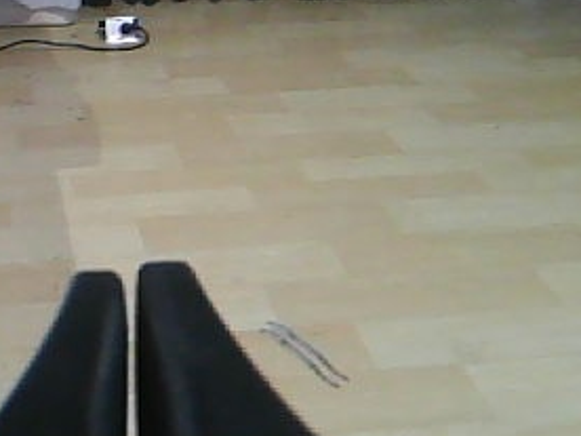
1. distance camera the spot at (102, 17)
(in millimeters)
I'd say 2993 millimeters.
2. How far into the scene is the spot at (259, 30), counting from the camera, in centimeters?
It's roughly 299.1 centimeters from the lens.
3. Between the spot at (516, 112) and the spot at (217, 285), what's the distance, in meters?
Close to 1.071 meters.
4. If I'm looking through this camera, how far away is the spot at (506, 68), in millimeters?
That's 2856 millimeters.
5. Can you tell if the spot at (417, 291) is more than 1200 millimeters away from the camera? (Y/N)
Y.
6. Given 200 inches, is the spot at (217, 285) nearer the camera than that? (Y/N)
Y.
